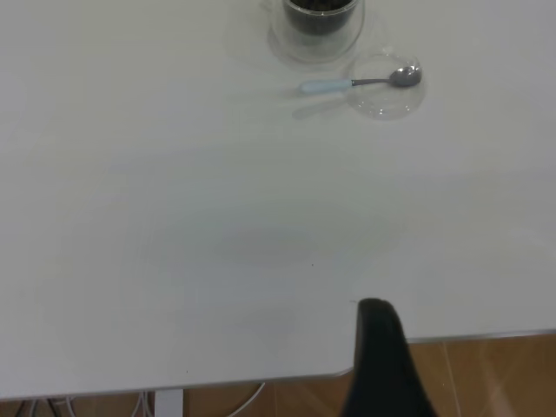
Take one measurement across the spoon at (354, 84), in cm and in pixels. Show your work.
Real size ≈ 13.3 cm
Edge pixels: (302, 92), (422, 74)
Apparent size = √((422 − 302)² + (92 − 74)²) = 121 px
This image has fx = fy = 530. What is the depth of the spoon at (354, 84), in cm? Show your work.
Depth = focal length × real size / apparent size = 530 × 13.3 / 121 = 58.3 cm
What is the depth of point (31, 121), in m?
0.55
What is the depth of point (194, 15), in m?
0.62
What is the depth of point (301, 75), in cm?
58.7
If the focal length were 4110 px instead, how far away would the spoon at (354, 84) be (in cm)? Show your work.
Depth = focal length × real size / apparent size = 4110 × 13.3 / 121 = 451.8 cm
